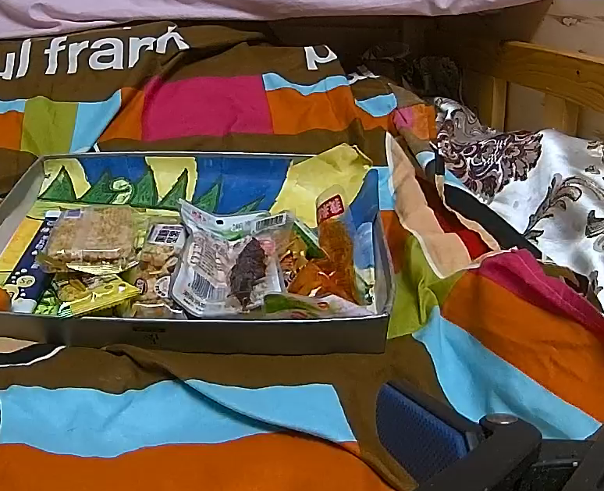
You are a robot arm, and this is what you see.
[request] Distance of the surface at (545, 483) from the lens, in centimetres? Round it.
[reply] approx. 8 cm
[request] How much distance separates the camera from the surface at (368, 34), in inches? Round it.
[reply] approx. 36 in
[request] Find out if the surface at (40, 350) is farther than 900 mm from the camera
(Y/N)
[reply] N
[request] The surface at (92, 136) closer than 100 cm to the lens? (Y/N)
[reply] Y
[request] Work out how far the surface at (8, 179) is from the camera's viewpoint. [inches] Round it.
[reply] approx. 22 in
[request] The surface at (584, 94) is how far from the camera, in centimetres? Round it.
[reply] approx. 57 cm
